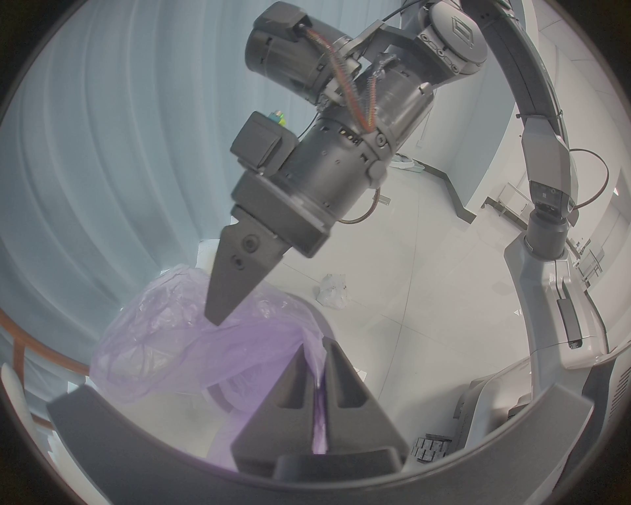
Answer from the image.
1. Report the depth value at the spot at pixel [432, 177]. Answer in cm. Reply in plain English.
In this image, the depth of the spot at pixel [432, 177] is roughly 176.5 cm.
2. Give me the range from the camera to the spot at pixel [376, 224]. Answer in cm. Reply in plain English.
Measured from the camera, the spot at pixel [376, 224] is 87.9 cm away.
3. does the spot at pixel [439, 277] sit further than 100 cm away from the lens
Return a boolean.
False
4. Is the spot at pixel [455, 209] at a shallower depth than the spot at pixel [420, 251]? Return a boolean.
False
